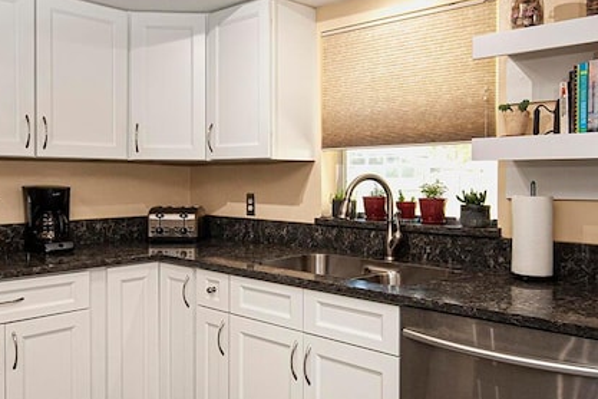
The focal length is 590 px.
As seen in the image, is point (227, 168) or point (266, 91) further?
point (227, 168)

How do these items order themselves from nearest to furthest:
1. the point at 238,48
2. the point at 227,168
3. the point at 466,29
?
the point at 466,29, the point at 238,48, the point at 227,168

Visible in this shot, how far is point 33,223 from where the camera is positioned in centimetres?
294

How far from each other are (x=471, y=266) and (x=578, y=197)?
0.51 meters

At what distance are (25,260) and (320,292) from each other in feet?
4.64

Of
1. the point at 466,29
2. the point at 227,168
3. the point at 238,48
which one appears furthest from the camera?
the point at 227,168

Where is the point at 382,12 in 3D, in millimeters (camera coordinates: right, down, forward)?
(397, -891, 2820)

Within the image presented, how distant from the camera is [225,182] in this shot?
3624 mm

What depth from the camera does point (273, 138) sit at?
2.91 meters

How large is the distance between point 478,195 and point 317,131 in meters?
0.96

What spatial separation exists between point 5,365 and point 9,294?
0.94 feet

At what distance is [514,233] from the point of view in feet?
7.11

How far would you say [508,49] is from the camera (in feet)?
6.81

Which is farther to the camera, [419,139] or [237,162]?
[237,162]

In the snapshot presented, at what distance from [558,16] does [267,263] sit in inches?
61.4

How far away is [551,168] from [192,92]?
1880 mm

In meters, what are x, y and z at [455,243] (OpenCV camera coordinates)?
(0.67, 0.19, 2.50)

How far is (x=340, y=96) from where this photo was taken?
300 centimetres

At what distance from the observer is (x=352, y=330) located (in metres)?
2.09

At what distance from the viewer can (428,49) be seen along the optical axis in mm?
2637

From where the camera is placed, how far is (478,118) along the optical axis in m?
2.46

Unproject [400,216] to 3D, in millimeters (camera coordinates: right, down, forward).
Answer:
(485, 79, 2800)
